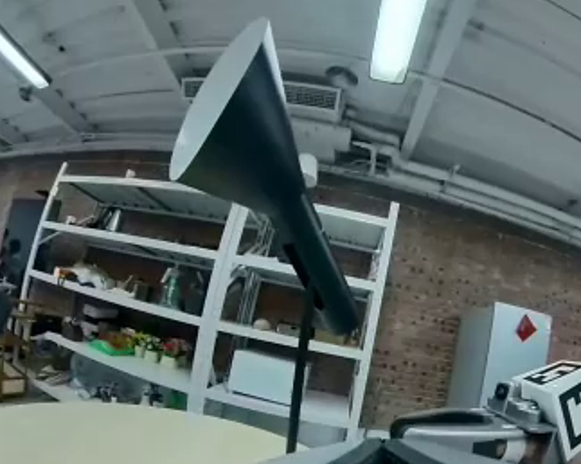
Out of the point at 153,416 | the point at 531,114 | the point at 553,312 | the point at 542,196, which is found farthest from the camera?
the point at 542,196

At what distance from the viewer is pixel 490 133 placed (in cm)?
177.2

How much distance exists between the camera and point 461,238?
7.005ft

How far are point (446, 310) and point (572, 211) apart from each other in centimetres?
174.1

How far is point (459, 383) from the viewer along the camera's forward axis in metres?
1.49

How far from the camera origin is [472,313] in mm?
1650

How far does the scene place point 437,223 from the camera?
222.6 cm

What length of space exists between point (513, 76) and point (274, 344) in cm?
254.1

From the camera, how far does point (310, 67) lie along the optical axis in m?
1.99

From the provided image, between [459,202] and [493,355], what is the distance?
134.5 centimetres

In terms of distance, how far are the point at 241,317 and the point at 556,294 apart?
114.52 inches

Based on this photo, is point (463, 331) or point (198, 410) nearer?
point (198, 410)

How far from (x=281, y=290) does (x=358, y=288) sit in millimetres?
796

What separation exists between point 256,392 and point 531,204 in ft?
8.27

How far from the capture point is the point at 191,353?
1.99 meters

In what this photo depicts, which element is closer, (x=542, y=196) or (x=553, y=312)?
(x=553, y=312)

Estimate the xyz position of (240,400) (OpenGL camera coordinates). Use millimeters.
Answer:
(-344, -943, -1421)

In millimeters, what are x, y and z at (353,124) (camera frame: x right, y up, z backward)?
(460, 868, -2167)

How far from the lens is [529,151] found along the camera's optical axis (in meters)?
1.69

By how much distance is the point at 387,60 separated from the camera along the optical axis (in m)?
1.32

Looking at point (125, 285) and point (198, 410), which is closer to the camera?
point (198, 410)

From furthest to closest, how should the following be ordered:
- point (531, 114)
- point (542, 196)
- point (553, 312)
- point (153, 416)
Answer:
point (542, 196) → point (553, 312) → point (531, 114) → point (153, 416)

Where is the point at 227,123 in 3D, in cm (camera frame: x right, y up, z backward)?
(-4.3, 7.3, -19.0)
